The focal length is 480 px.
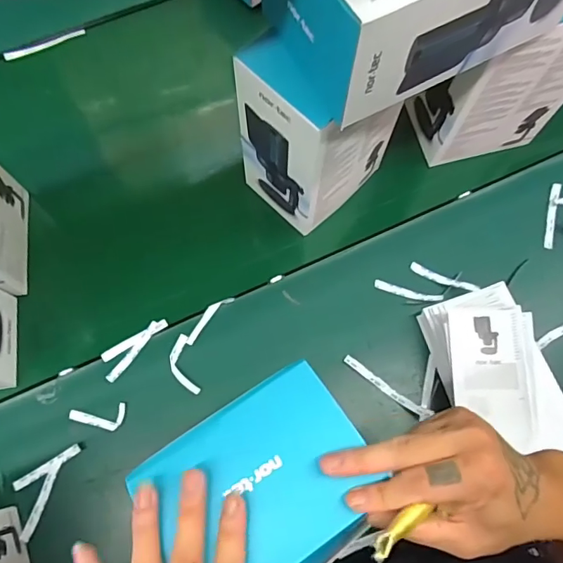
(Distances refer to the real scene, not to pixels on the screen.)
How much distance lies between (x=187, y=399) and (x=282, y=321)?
0.15 metres

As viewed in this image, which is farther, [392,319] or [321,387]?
[392,319]

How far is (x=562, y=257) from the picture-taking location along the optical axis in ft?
2.03

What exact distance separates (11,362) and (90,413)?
11.6cm

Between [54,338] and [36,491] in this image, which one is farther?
[54,338]

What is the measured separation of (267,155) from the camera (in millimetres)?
539

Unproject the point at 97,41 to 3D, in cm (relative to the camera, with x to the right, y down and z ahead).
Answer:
(-48.8, -63.5, 127.2)

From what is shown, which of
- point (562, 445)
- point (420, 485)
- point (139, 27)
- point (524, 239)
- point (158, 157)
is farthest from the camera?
point (158, 157)

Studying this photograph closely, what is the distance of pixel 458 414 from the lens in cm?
32.0

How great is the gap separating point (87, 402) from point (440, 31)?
0.52 metres

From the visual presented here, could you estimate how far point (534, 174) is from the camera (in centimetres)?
66.3

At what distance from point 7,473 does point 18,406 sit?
0.248ft

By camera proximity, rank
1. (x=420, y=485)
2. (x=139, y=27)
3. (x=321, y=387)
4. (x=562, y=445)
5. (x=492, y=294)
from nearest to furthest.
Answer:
(x=420, y=485), (x=321, y=387), (x=562, y=445), (x=492, y=294), (x=139, y=27)

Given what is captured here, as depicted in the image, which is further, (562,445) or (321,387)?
(562,445)

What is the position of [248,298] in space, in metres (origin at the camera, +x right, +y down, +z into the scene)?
(-0.042, 0.022, 0.605)

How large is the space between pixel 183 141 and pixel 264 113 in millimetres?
1147

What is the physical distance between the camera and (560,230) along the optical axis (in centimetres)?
63.2

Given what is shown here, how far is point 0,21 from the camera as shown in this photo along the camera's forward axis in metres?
0.75

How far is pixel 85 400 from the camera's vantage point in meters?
0.56

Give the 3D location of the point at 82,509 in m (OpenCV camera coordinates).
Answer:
(-0.223, 0.256, 0.530)

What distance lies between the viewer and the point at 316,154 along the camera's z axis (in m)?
0.46

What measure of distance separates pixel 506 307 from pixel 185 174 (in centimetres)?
126.6

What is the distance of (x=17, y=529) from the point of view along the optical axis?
509 millimetres
